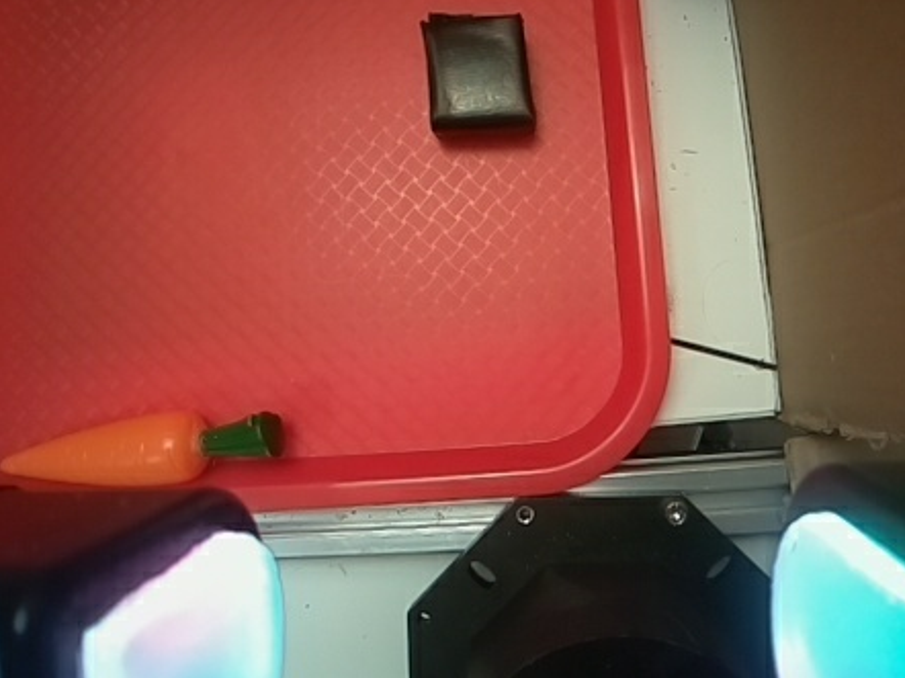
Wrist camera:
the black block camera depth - 302mm
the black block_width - 44mm
